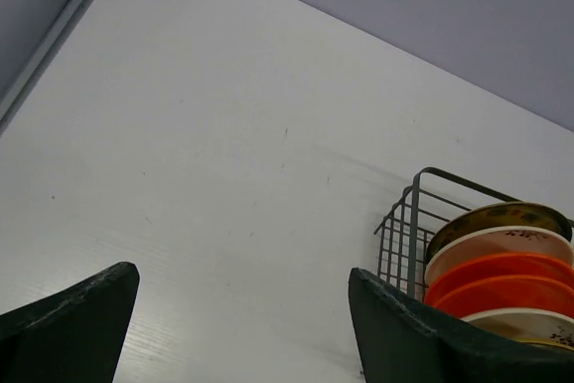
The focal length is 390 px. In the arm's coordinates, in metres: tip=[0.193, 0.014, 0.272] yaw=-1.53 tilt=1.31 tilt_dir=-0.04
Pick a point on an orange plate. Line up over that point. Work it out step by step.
Orange plate: at (485, 267)
Going straight down, the gripper lands at: (169, 350)
Offset right in the image ≈ 0.290 m
Offset up in the image ≈ 0.080 m
Image right, in the arm's axes = (cos(yaw), sin(yaw)) = (cos(-1.53), sin(-1.53)) = (0.041, -0.999)
Image up, in the arm's axes = (-sin(yaw), cos(yaw)) = (0.999, 0.041)
Move = offset right × image right + offset up × image up = 0.290 × (0.041, -0.999) + 0.080 × (0.999, 0.041) = (0.092, -0.286) m
New position = tip + move = (0.193, 0.014) + (0.092, -0.286) = (0.285, -0.272) m
Length of the move = √(0.092² + (-0.286)²) = 0.300 m
Lined up before the move (within 0.02 m)? 0.300 ≥ 0.02, so no
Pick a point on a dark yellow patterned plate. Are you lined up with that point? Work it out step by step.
Dark yellow patterned plate: at (526, 214)
Going straight down, the gripper lands at: (169, 350)
Offset right in the image ≈ 0.341 m
Offset up in the image ≈ 0.137 m
Image right, in the arm's axes = (cos(yaw), sin(yaw)) = (cos(-1.53), sin(-1.53)) = (0.041, -0.999)
Image up, in the arm's axes = (-sin(yaw), cos(yaw)) = (0.999, 0.041)
Move = offset right × image right + offset up × image up = 0.341 × (0.041, -0.999) + 0.137 × (0.999, 0.041) = (0.151, -0.335) m
New position = tip + move = (0.193, 0.014) + (0.151, -0.335) = (0.344, -0.321) m
Length of the move = √(0.151² + (-0.335)²) = 0.367 m
Lined up (within 0.02 m)? 0.367 ≥ 0.02, so no
